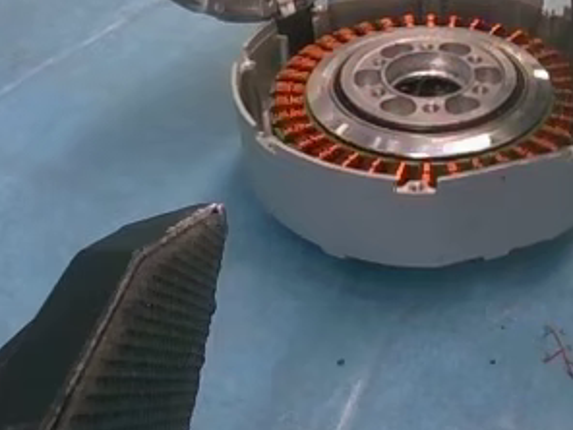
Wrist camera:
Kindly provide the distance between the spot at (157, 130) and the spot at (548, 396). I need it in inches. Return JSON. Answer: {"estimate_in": 5.3}
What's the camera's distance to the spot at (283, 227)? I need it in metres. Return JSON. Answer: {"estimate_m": 0.197}
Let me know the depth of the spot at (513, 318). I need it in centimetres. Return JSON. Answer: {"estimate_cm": 16.9}
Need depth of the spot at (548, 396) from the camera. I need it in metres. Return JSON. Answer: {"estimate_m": 0.154}
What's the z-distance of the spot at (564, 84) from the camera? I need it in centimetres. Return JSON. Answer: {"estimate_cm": 18.1}
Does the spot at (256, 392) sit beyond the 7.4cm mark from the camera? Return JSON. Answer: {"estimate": true}
